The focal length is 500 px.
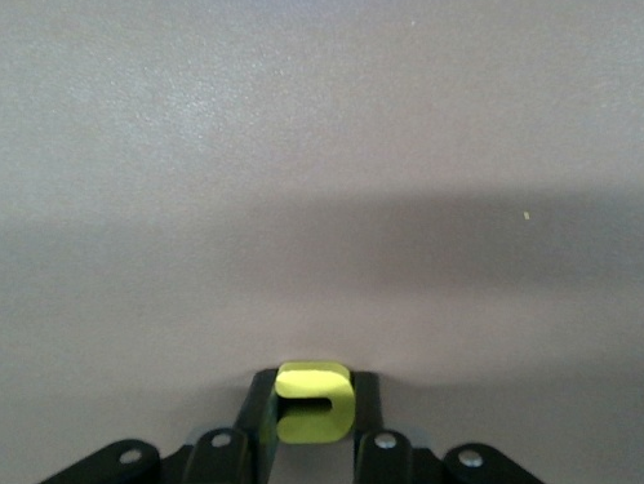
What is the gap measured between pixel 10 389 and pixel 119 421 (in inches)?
1.46

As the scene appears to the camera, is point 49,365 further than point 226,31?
Yes

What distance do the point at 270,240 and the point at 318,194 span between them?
0.80 inches

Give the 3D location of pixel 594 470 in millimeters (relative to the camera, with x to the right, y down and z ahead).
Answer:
(87, 73, 155)

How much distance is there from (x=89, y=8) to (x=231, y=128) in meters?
0.055

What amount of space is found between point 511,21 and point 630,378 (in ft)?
0.375

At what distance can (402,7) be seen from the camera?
0.459 ft

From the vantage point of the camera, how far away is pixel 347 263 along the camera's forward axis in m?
0.153

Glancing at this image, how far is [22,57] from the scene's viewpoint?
0.153 m

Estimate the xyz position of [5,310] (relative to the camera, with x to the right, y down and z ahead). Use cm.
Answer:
(-10.1, 2.2, 16.5)

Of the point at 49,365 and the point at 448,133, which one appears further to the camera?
the point at 49,365

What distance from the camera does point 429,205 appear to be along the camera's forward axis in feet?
0.485

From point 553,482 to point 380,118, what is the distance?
127 millimetres

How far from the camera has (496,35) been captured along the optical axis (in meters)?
0.139

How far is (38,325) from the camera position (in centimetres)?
16.5

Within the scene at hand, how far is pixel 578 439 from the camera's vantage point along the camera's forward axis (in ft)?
0.506

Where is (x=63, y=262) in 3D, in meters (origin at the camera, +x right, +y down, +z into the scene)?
(-0.081, 0.006, 0.161)

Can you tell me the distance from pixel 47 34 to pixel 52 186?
0.046 meters

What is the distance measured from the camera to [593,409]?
0.500ft

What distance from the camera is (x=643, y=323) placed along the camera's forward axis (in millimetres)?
147

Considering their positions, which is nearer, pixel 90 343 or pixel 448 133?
pixel 448 133
